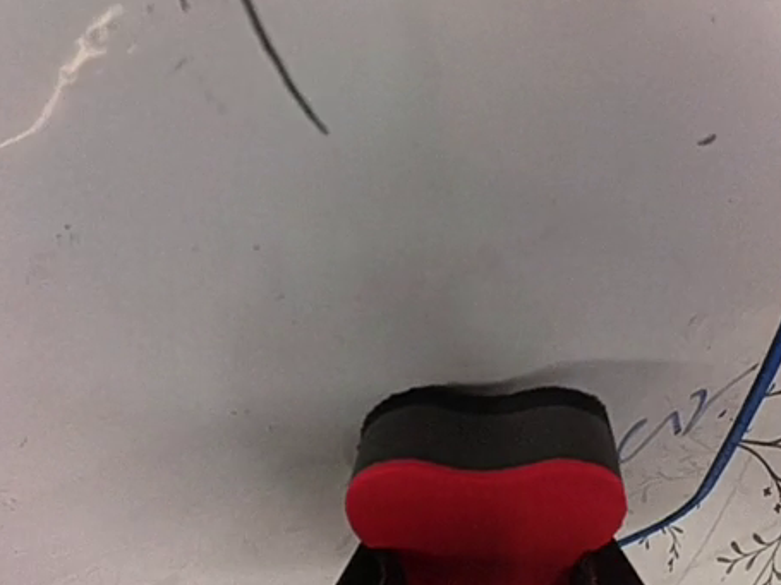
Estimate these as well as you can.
The distance from the camera to the red eraser at x=486, y=510 is 7.0 cm.
Relative to the camera, the black stroke at x=266, y=45 sits at a depth of 4.8 cm.
The black stroke at x=266, y=45 is positioned to the gripper's left.
